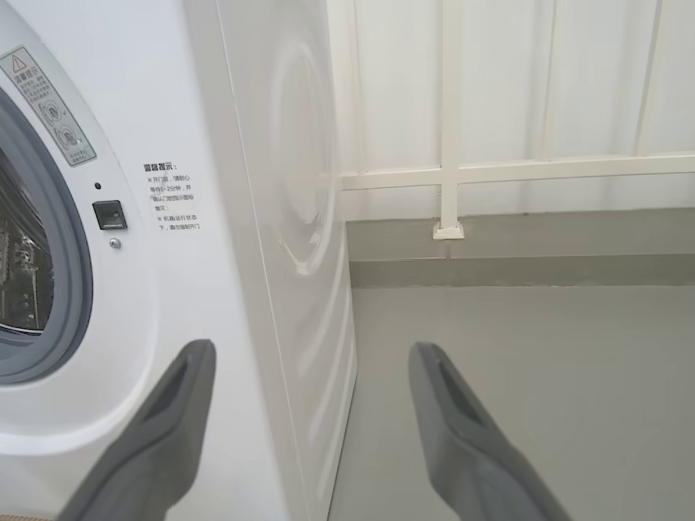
Is the gap between the camera and the white railing @ (608, 160) smaller than 300 cm?
Answer:
yep
How far is point (587, 336) to point (328, 341), in centimetres? Roughly is fine.
Answer:
57
depth check: point (587, 336) beyond point (15, 462)?
Answer:
yep
Looking at this photo, what's the depth of point (328, 341), in centimetres? Roughly is fine.
Answer:
64
how far away is point (208, 5) from the white railing @ (608, 160)
Answer in centimetres. Roughly is fine.
Answer:
108
